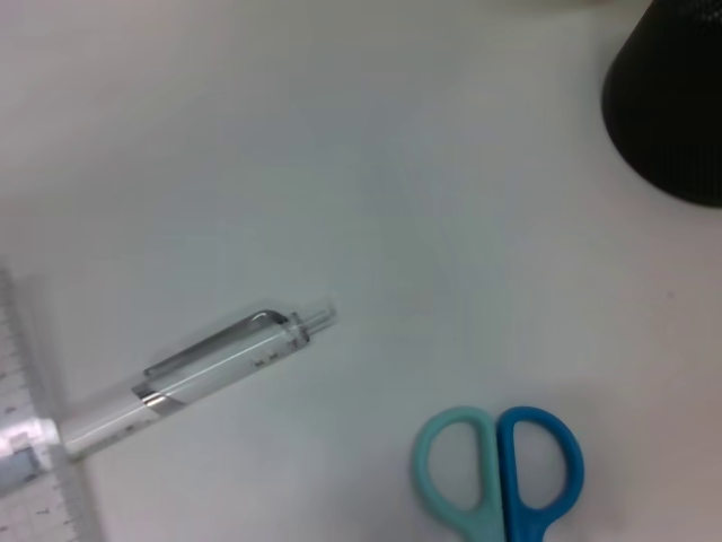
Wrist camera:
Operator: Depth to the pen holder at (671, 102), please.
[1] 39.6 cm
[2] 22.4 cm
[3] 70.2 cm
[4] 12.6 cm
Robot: [2]
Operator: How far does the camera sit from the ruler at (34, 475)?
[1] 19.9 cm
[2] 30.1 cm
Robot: [1]
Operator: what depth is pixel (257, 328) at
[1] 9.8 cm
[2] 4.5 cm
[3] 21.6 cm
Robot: [3]
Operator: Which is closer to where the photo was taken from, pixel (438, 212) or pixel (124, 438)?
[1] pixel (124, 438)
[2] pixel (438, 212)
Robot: [1]
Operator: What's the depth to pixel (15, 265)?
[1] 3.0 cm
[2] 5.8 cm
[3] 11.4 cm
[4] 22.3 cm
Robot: [4]
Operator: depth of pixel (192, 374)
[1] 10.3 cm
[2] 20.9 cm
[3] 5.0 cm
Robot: [2]
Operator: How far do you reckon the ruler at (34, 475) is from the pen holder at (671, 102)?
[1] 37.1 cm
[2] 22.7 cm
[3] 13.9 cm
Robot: [2]
